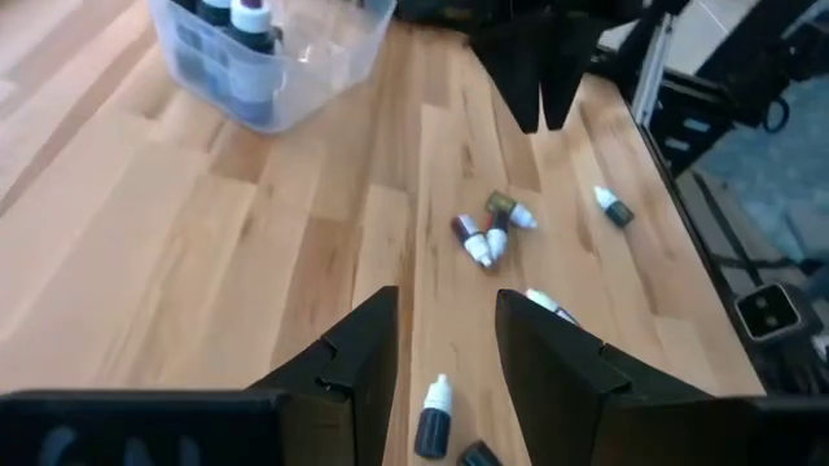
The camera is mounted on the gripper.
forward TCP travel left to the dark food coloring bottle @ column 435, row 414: 4.1 inches
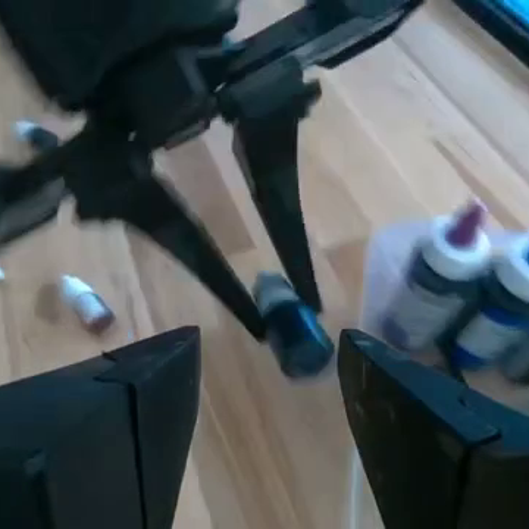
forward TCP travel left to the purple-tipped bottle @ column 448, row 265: 4.4 inches
